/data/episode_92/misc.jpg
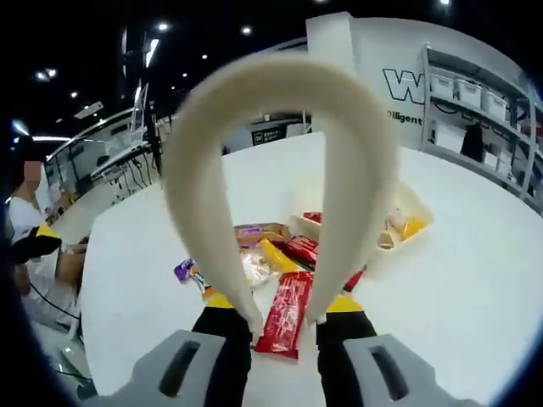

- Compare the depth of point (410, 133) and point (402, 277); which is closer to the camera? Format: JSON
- {"result": "point (402, 277)"}
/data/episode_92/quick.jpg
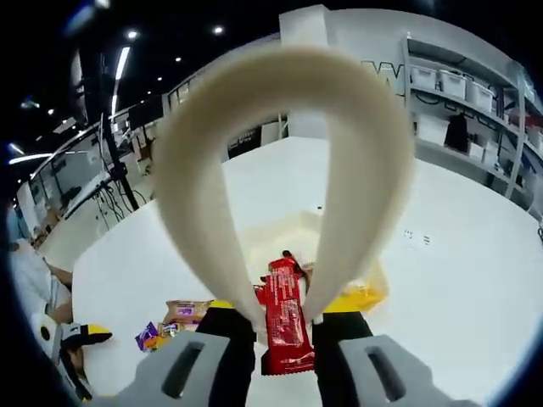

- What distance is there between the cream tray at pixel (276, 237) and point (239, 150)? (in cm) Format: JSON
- {"result_cm": 202.7}
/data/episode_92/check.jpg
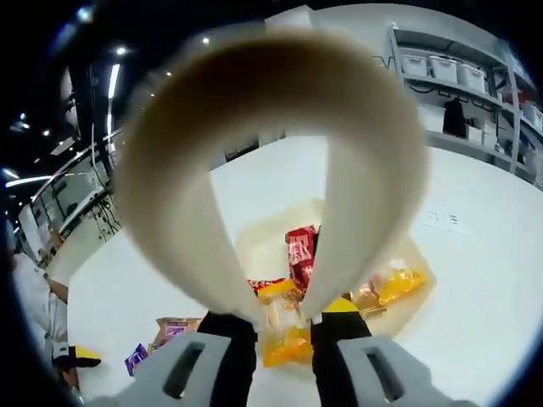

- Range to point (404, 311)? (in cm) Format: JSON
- {"result_cm": 12.2}
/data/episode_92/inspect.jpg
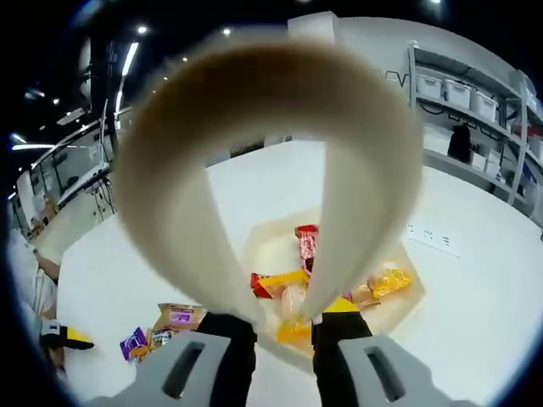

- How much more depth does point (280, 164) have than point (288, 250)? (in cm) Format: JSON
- {"result_cm": 32.8}
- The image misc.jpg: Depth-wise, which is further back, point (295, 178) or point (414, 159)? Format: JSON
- {"result": "point (414, 159)"}
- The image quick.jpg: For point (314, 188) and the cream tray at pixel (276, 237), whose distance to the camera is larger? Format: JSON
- {"result": "point (314, 188)"}
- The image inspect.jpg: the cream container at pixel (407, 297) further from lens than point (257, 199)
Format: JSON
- {"result": false}
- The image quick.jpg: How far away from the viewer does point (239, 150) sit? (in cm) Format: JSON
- {"result_cm": 208.7}
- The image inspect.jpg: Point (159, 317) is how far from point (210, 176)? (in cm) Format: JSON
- {"result_cm": 42.5}
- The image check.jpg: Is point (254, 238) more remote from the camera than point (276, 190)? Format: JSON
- {"result": false}
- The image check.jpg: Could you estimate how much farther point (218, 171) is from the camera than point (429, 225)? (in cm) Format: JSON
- {"result_cm": 37.6}
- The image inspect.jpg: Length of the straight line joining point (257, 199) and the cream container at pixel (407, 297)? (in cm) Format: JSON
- {"result_cm": 31.4}
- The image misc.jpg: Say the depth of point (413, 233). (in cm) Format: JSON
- {"result_cm": 18.2}
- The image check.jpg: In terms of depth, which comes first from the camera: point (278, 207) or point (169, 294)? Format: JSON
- {"result": "point (169, 294)"}
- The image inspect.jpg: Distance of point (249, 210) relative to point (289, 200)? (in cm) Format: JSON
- {"result_cm": 8.4}
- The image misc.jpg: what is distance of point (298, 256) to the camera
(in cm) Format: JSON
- {"result_cm": 17.9}
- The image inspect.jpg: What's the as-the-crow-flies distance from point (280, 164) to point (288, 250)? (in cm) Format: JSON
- {"result_cm": 38.6}
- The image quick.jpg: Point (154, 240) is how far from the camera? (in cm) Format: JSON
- {"result_cm": 31.2}
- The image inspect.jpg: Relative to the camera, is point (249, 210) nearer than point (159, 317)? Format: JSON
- {"result": false}
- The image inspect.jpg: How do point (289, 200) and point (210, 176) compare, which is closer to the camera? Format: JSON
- {"result": "point (289, 200)"}
